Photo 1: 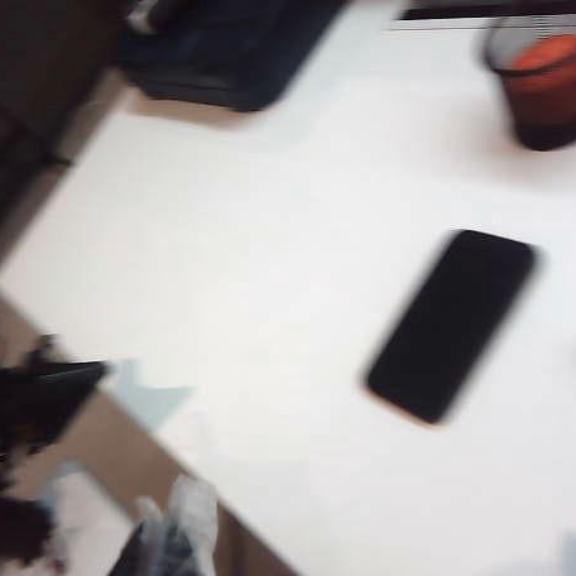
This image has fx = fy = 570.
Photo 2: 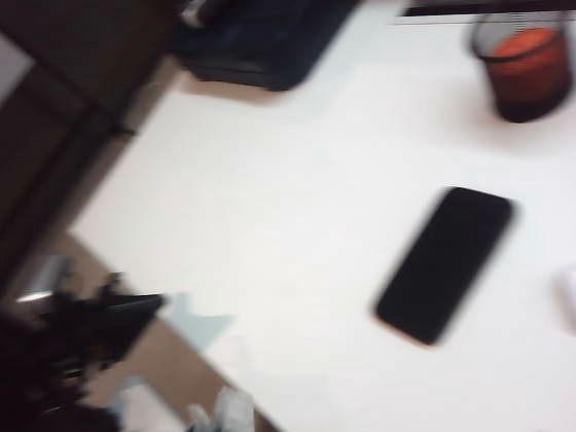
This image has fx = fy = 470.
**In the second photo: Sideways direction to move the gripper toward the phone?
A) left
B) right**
B

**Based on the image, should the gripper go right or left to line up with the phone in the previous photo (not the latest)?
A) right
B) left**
A

